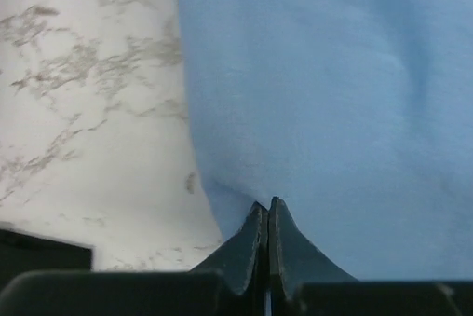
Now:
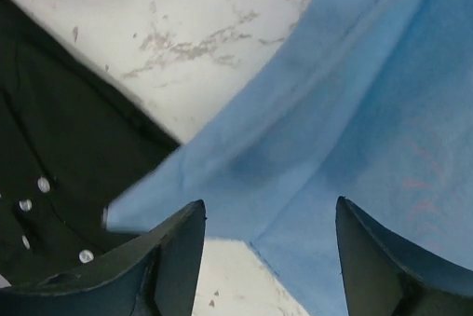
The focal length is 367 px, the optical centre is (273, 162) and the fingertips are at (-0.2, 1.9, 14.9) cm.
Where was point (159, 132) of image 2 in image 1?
[37, 242]
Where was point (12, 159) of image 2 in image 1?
out of view
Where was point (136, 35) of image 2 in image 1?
out of view
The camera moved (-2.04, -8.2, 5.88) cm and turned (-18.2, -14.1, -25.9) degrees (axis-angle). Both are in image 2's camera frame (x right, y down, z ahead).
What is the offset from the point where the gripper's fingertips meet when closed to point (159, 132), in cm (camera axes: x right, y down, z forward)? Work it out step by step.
Match in image 1: (37, 242)
Lens distortion: small
Without the rotation = (37, 242) rotated by (18.2, 14.1, 25.9) degrees = (159, 43)
Shift in y = 43 - 132 = -89 px
Pixels from centre = 43 - 162 = -119 px
Depth = (focal length × move down - pixels from centre × move ahead) / shift = (367 × (-8.2) - (-119) × 5.88) / (-89) = (-3009.4 - (-699.72)) / (-89) = -2309.68 / (-89) = 26.0 cm
Right of the camera = (x - centre x) × depth / focal length = (159 - 273) × 26.0 / 367 = -8.1 cm
Down from the camera = (y - centre y) × depth / focal length = (132 - 162) × 26.0 / 367 = -2.1 cm
Offset = (right, down, depth) - fingertips = (-8.1, -2.1, 26.0) - (-0.2, 1.9, 14.9) = (-7.9, -4.0, 11.1) cm
Between the fingers? no
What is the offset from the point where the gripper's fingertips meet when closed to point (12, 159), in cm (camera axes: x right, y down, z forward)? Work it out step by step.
Match in image 1: out of view, so can't triangulate
Estimated depth ≈ 30.4 cm
Right of the camera ≈ -22.0 cm
Down from the camera ≈ -0.2 cm
Offset = (right, down, depth) - fingertips = (-22.0, -0.2, 30.4) - (-0.2, 1.9, 14.9) = (-21.8, -2.1, 15.5) cm
Between the fingers? no
